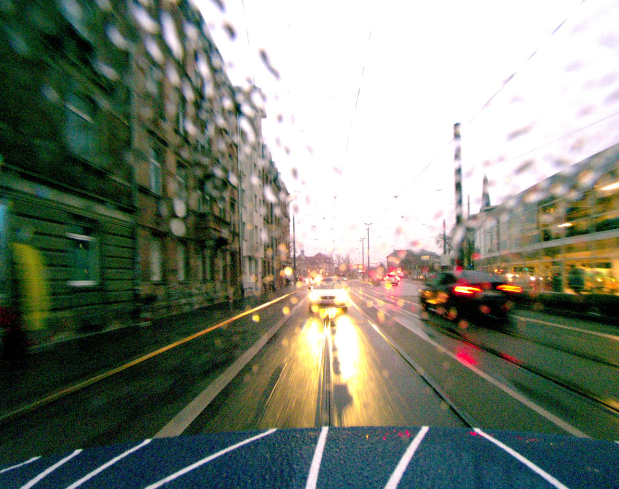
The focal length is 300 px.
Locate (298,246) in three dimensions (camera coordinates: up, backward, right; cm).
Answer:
(-70, -6502, -206)

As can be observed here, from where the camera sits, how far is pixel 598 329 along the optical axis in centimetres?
793

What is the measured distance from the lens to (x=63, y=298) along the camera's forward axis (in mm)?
7805

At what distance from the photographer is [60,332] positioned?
7562 millimetres

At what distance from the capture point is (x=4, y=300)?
660cm

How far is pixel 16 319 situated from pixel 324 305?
9933 mm

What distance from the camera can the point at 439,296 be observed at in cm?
981

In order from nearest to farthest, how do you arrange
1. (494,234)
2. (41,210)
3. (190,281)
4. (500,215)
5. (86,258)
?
(41,210) < (86,258) < (190,281) < (500,215) < (494,234)

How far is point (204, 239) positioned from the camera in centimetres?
1563

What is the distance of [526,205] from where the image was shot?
2012cm

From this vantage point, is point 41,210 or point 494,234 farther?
point 494,234

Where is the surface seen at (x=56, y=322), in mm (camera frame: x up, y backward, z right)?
(-1971, -7540, -6240)

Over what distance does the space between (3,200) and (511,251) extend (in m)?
26.8

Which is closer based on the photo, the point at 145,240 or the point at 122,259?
the point at 122,259

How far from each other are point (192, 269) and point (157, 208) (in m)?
3.78

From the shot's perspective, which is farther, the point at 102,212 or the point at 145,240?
the point at 145,240

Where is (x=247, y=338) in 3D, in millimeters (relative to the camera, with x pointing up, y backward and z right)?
(-2739, -8412, -1772)

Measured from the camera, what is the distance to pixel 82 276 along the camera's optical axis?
8930 millimetres

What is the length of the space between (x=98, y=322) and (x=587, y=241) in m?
21.2

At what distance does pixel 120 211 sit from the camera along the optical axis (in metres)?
10.2

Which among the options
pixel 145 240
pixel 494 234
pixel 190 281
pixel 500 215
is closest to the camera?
pixel 145 240

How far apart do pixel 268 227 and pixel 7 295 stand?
91.3 feet

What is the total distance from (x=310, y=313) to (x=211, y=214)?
7247mm
